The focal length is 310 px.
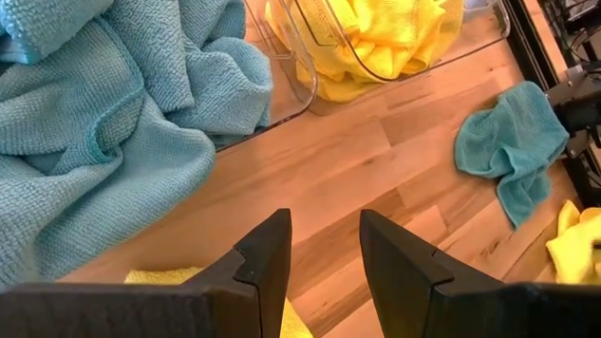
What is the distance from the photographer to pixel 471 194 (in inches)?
16.54

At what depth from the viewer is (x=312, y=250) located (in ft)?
0.982

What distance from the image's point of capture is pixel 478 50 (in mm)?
502

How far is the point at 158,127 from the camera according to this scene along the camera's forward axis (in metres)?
0.166

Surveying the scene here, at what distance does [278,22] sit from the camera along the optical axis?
30.2 centimetres

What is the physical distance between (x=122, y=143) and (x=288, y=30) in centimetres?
19.3

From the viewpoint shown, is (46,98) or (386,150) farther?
(386,150)

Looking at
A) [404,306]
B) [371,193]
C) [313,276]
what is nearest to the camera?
[404,306]

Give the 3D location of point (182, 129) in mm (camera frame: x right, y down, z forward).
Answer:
(-65, -22, 170)

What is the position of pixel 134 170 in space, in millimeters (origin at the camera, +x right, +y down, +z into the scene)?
(-93, 1, 171)

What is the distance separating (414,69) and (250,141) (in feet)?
0.614

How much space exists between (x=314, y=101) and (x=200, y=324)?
1.038 feet

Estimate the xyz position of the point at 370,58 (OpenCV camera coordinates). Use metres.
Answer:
(0.070, -0.111, 0.308)

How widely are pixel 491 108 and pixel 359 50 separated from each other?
280 mm

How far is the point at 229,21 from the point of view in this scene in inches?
8.95

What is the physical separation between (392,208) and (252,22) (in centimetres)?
25.5

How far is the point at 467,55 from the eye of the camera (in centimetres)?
48.5

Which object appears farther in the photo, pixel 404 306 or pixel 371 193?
pixel 371 193

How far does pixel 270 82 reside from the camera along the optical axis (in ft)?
0.687

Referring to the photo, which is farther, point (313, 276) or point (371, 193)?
point (371, 193)

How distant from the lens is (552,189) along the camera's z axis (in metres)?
0.512

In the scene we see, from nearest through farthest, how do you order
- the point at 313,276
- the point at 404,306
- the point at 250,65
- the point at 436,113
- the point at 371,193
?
the point at 404,306, the point at 250,65, the point at 313,276, the point at 371,193, the point at 436,113

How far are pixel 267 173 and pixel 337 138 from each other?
9.4 centimetres
